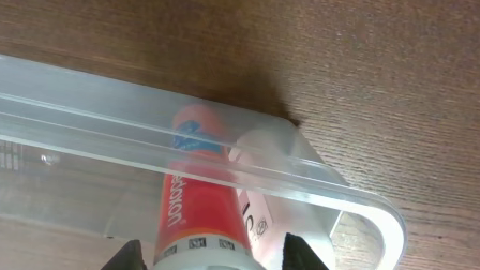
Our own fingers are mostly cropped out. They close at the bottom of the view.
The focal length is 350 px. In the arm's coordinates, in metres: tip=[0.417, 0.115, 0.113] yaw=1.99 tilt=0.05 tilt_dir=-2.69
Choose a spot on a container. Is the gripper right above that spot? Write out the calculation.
Container: at (17, 153)
Where the gripper would land: (198, 259)
Error right in the image ≈ -0.115 m
Error up in the image ≈ -0.027 m (measured in the arm's xy plane; from this camera angle, the point appears above the landing spot)
Image right, in the arm's axes = (cos(yaw), sin(yaw)) = (cos(1.99), sin(1.99)) = (-0.407, 0.913)
Image up, in the arm's axes = (-sin(yaw), cos(yaw)) = (-0.913, -0.407)
Move = error right * image right + error up * image up = -0.115 * (-0.407, 0.913) + (-0.027) * (-0.913, -0.407) = (0.071, -0.094) m
Goal = tip + move = (0.417, 0.115) + (0.071, -0.094) = (0.488, 0.021) m
Length of the move = sqrt(0.071^2 + (-0.094)^2) = 0.118 m
Lined up (within 0.02 m)? 0.118 >= 0.02, so no
